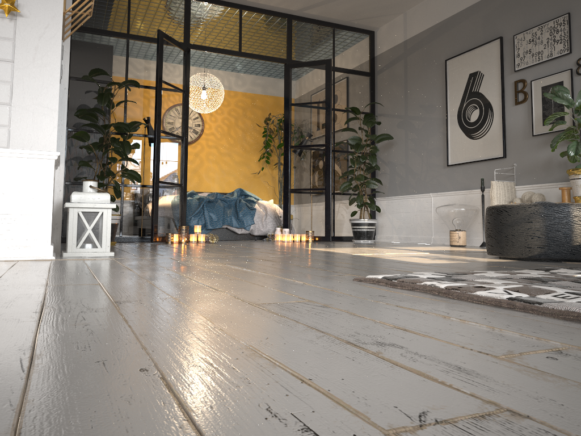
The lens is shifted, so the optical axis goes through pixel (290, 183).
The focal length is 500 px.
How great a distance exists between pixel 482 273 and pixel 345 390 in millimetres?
1420

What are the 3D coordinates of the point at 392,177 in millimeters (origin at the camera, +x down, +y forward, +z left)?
(-83, 6679, -1355)

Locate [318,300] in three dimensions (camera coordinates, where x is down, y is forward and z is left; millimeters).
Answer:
(307, 1325, -73)

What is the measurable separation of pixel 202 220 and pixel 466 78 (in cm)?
355

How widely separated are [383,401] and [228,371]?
0.71 feet

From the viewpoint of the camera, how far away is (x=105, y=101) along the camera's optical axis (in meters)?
5.07

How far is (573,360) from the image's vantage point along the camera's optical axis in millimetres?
739

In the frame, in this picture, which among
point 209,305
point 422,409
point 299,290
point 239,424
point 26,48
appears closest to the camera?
point 239,424

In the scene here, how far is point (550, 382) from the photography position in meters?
0.63

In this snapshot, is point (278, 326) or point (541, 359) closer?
point (541, 359)

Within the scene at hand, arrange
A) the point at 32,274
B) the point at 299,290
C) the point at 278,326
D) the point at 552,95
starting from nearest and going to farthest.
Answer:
1. the point at 278,326
2. the point at 299,290
3. the point at 32,274
4. the point at 552,95

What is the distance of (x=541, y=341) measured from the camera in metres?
0.86

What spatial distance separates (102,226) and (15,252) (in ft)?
1.72

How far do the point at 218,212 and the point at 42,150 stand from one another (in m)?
3.80

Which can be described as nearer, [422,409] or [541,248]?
[422,409]

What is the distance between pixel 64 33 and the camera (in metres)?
3.24

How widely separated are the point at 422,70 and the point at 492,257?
3460 millimetres

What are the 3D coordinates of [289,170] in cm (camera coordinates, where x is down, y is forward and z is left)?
(-17, 644, 2)

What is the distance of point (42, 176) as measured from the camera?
2.78m

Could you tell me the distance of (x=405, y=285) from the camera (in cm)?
155

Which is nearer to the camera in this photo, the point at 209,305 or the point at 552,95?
the point at 209,305

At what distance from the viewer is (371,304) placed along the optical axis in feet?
4.16

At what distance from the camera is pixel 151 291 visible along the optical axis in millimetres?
1466
